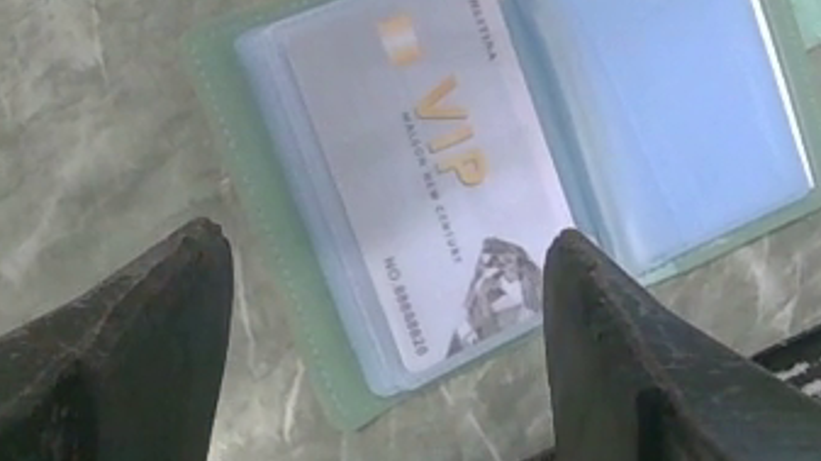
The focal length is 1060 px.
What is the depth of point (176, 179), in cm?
25.2
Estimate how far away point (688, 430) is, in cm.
7.8
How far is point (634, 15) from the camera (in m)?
0.273
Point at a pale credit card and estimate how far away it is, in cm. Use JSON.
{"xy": [412, 89], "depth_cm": 25.2}
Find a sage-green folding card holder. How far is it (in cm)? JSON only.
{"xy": [542, 79], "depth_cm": 26.5}
